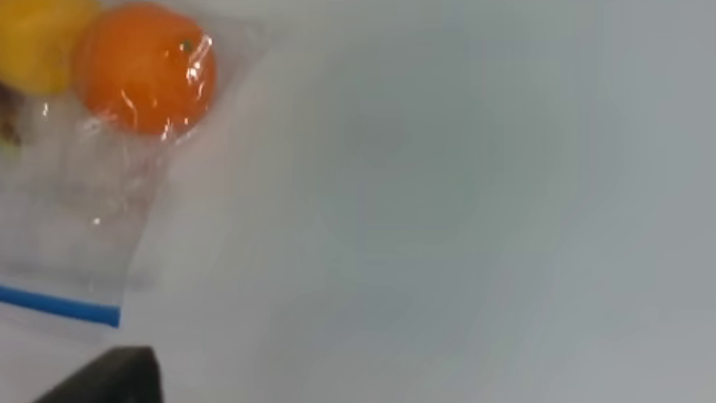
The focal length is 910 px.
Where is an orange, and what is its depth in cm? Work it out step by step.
Position in the image: (150, 65)
Opposite edges: (124, 126), (170, 11)
Size in the image = √((170 − 124)² + (126 − 11)²) = 124 px
Actual size ≈ 7.0 cm
Distance = focal length × actual size / size in the image = 910 × 7.0 / 124 = 51.4 cm
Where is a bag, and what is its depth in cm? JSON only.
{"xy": [70, 202], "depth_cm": 51.8}
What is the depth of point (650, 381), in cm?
45.9
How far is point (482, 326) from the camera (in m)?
0.477
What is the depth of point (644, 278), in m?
0.492
